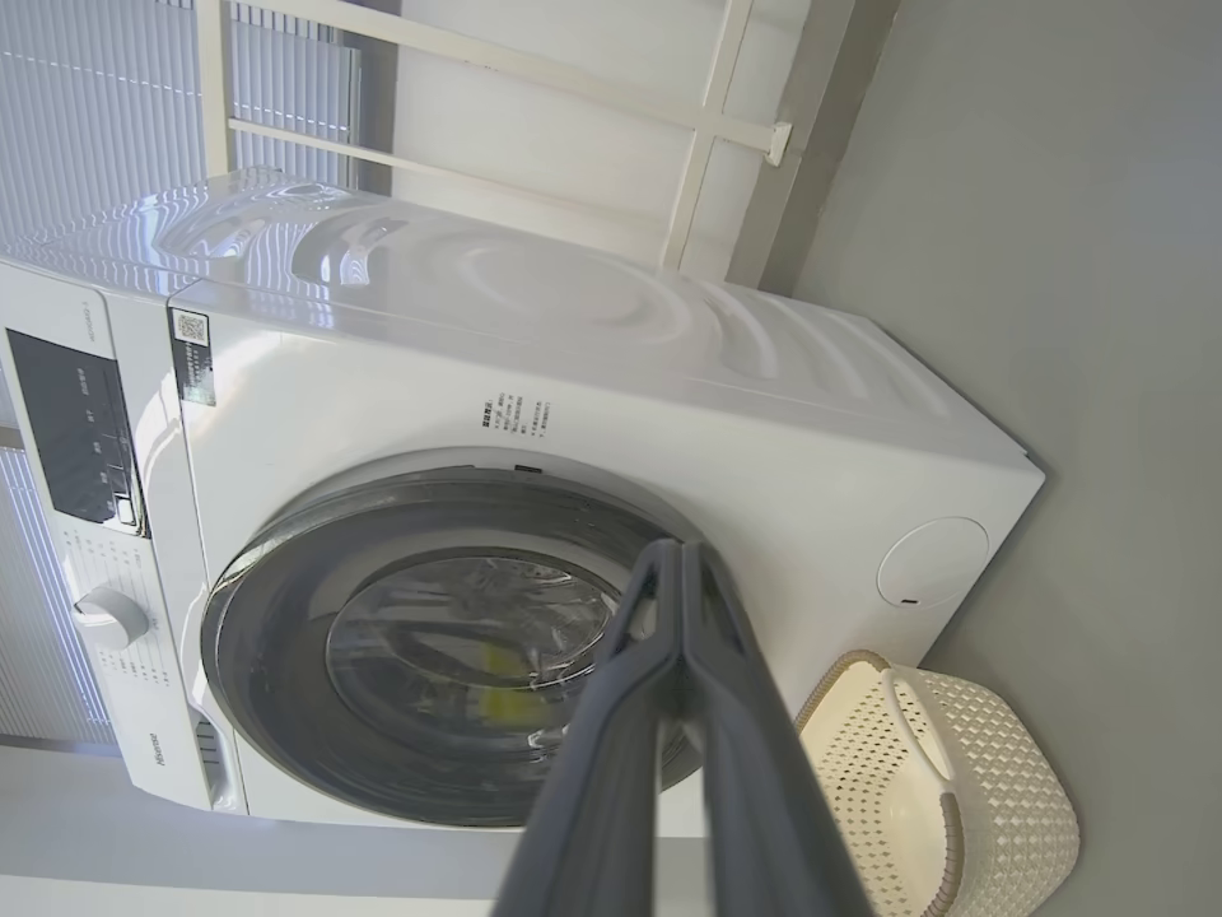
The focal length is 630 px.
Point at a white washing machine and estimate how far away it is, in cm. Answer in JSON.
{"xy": [382, 412], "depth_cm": 41.7}
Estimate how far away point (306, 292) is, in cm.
42.6
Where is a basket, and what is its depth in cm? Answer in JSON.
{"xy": [952, 813], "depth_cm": 39.9}
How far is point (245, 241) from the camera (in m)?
0.47
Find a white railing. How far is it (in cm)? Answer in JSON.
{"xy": [551, 78], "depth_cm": 93.7}
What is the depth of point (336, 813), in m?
0.63
